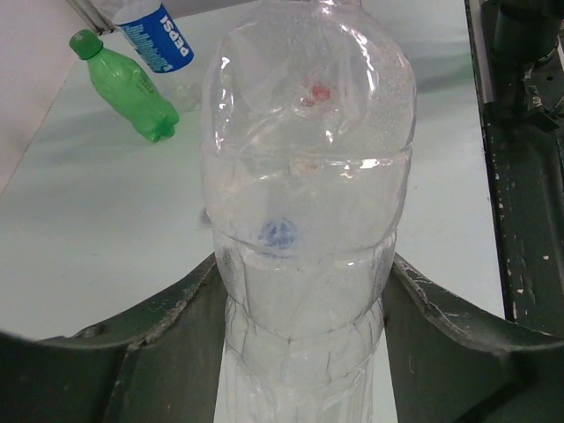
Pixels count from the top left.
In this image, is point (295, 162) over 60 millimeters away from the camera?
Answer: yes
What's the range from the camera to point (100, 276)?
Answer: 479 millimeters
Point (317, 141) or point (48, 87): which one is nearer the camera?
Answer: point (317, 141)
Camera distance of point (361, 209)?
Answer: 91 millimeters
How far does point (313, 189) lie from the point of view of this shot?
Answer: 88 millimeters
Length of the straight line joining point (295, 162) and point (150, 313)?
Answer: 47 millimeters
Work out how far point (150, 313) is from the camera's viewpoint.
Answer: 88 millimeters
